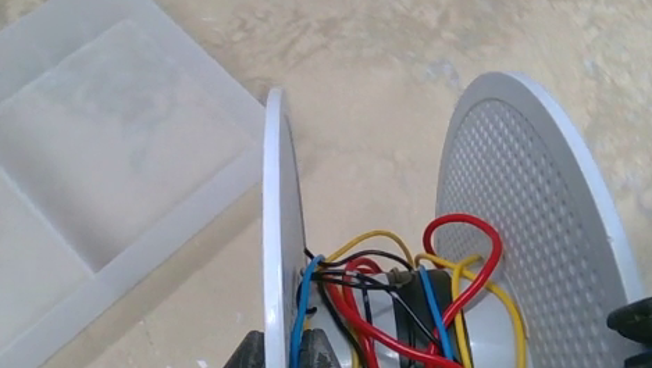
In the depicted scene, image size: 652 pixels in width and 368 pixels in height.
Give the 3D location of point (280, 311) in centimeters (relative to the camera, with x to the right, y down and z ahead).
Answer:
(-0.8, 2.2, 10.3)

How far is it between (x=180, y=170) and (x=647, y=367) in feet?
1.209

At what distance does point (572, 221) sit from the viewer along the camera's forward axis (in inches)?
5.20

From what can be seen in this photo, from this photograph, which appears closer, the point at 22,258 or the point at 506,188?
the point at 506,188

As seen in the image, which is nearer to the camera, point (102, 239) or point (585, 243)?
point (585, 243)

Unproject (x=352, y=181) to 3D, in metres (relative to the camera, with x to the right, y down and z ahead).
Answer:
(0.019, -0.001, 0.432)

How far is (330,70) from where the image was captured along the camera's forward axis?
46.7cm

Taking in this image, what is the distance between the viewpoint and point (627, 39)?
505 millimetres

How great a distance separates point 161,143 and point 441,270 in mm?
307

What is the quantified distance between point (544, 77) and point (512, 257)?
0.359m

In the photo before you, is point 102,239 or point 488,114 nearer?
point 488,114

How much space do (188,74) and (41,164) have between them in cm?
12.3

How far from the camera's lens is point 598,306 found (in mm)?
118

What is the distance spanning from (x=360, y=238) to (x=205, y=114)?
149mm

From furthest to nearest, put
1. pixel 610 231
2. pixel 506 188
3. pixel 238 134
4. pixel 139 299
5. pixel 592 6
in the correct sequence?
pixel 592 6 → pixel 238 134 → pixel 139 299 → pixel 506 188 → pixel 610 231

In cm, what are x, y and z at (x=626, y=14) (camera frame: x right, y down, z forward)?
(25.2, -14.1, 51.5)

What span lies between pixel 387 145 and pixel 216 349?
0.191 metres

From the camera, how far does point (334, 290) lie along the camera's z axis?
156 millimetres

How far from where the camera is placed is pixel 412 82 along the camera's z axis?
1.539 ft

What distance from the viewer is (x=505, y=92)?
17.0 centimetres

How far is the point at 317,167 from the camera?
0.434 metres

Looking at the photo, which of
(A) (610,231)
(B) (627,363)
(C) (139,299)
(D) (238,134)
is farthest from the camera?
(D) (238,134)

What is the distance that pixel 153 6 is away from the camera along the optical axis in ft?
1.345
